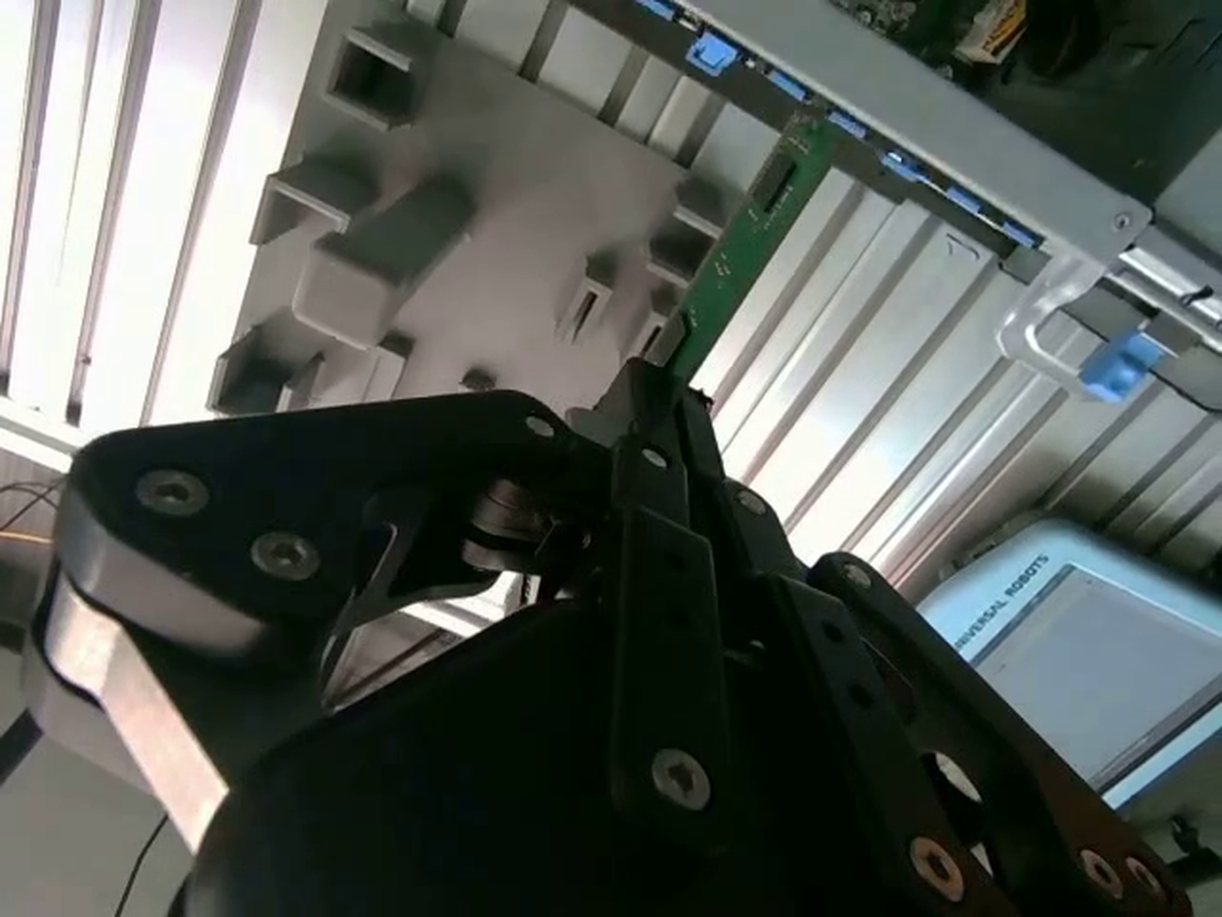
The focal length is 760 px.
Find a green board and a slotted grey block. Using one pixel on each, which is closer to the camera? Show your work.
Green board: at (799, 163), depth ≈ 15.6 cm
Slotted grey block: at (316, 186), depth ≈ 32.9 cm
Comparison: 15.6 < 32.9
Closer: green board
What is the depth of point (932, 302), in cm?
37.9
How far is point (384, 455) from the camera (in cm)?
9.4
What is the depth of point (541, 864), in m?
0.060
